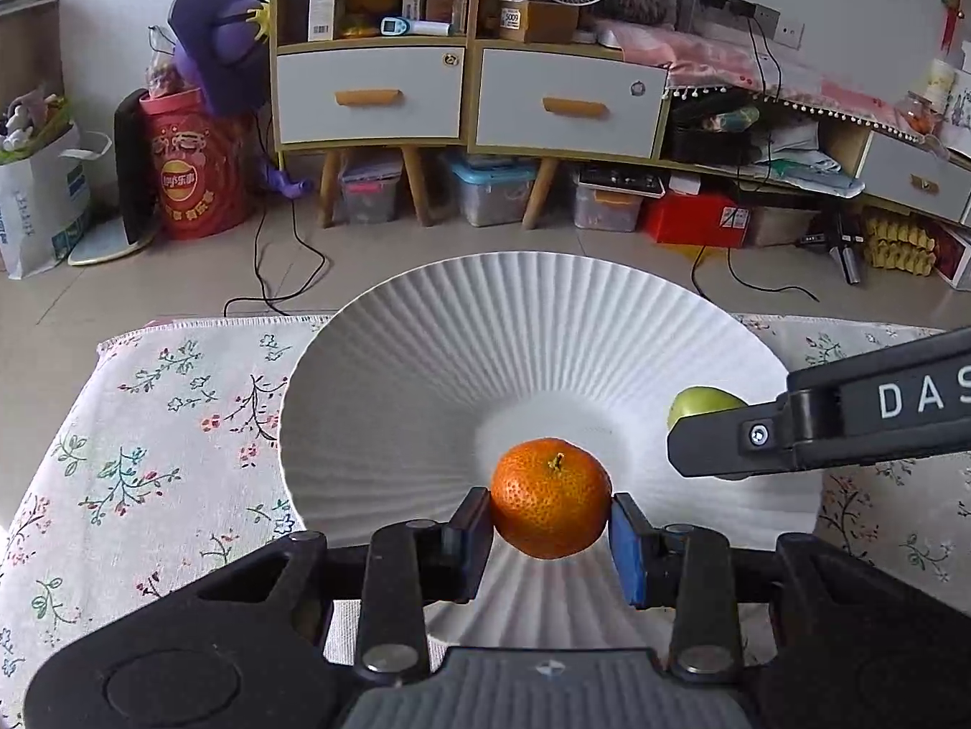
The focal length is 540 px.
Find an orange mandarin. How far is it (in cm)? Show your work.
Location: (552, 497)
Edges: (550, 437), (550, 559)
Size in the image = 559 - 437 = 122 px
True size ≈ 3.4 cm
Distance from the camera = focal length × true size / size in the image = 540 × 3.4 / 122 = 15.0 cm
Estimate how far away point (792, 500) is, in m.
0.173
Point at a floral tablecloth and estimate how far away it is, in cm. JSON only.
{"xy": [157, 434], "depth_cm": 20.5}
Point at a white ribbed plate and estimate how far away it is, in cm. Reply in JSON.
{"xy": [423, 377], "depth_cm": 22.7}
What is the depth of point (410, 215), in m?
1.101
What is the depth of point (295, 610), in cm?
6.8
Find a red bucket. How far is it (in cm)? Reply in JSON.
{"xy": [200, 176], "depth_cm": 89.6}
